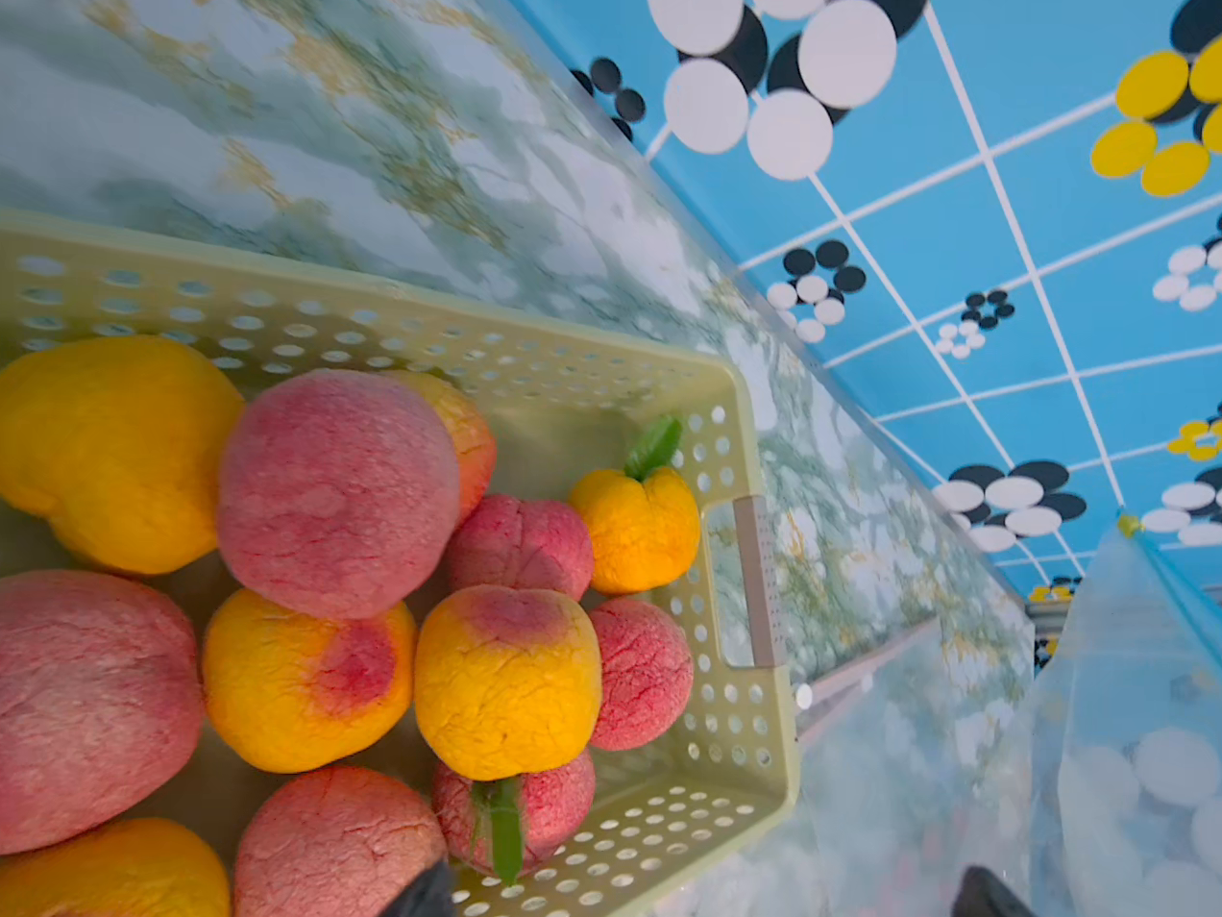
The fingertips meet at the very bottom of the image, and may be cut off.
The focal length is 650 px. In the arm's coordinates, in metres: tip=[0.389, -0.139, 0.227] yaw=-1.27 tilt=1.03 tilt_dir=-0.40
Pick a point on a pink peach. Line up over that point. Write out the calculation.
Pink peach: at (329, 873)
Spot straight below the gripper: (297, 798)
Gap right in the picture ≈ 0.007 m
Gap up in the picture ≈ -0.020 m
Picture right, in the arm's axes = (cos(yaw), sin(yaw)) = (cos(-1.27), sin(-1.27)) = (0.296, -0.955)
Picture up, in the arm's axes = (-sin(yaw), cos(yaw)) = (0.955, 0.296)
Move = gap right * picture right + gap up * picture up = 0.007 * (0.296, -0.955) + (-0.020) * (0.955, 0.296) = (-0.017, -0.013) m
Target = tip + move = (0.389, -0.139) + (-0.017, -0.013) = (0.372, -0.152) m
Length of the move = sqrt((-0.017)^2 + (-0.013)^2) = 0.021 m
Lined up already (within 0.02 m)? 0.021 >= 0.02, so no
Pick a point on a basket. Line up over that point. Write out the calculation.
Basket: at (299, 304)
Spot straight below the gripper: (297, 798)
Gap right in the picture ≈ -0.030 m
Gap up in the picture ≈ 0.142 m
Picture right, in the arm's axes = (cos(yaw), sin(yaw)) = (cos(-1.27), sin(-1.27)) = (0.296, -0.955)
Picture up, in the arm's axes = (-sin(yaw), cos(yaw)) = (0.955, 0.296)
Move = gap right * picture right + gap up * picture up = -0.030 * (0.296, -0.955) + 0.142 * (0.955, 0.296) = (0.127, 0.071) m
Target = tip + move = (0.389, -0.139) + (0.127, 0.071) = (0.516, -0.068) m
Length of the move = sqrt(0.127^2 + 0.071^2) = 0.145 m
Lined up already (within 0.02 m)? 0.145 >= 0.02, so no
